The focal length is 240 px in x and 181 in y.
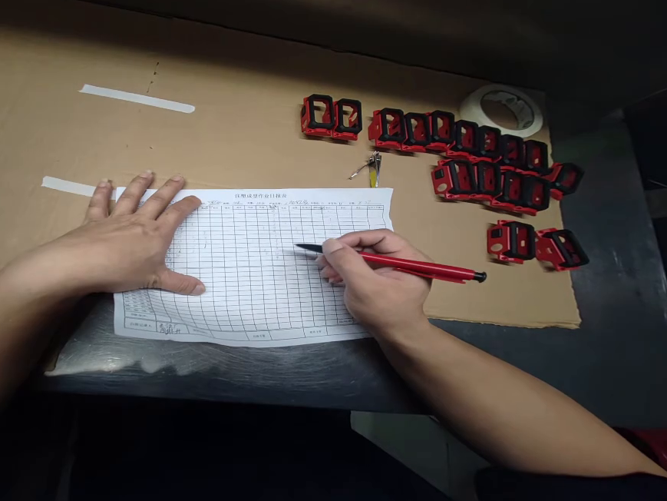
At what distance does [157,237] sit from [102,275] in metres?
0.059

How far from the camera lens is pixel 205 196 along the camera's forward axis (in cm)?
22.5

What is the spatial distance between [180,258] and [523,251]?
386 mm

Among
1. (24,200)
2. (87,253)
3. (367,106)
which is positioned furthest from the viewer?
(367,106)

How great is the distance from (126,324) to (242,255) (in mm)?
132

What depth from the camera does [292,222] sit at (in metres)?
0.270

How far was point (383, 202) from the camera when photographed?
321 millimetres

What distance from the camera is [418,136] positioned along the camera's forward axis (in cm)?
36.2

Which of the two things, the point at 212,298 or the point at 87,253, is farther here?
the point at 212,298

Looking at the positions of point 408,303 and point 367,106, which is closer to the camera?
point 408,303

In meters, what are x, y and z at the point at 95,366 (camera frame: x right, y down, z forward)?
(-0.195, 0.137, 0.154)

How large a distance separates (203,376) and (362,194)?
30.0cm

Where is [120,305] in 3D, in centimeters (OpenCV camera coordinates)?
(-14.0, 5.4, 12.9)

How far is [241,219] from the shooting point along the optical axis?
0.240m

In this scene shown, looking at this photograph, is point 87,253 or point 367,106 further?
point 367,106

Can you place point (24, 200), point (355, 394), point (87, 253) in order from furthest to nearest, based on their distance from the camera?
point (355, 394)
point (24, 200)
point (87, 253)

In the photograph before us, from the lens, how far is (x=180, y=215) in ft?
0.613

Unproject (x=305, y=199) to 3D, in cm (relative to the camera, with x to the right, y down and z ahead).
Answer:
(-2.8, -7.4, 27.8)

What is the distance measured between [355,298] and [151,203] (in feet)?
0.661

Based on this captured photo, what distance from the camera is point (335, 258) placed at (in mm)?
209

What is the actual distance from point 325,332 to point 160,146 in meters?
0.314

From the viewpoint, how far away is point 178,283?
0.586 ft

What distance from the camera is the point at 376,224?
31.8cm
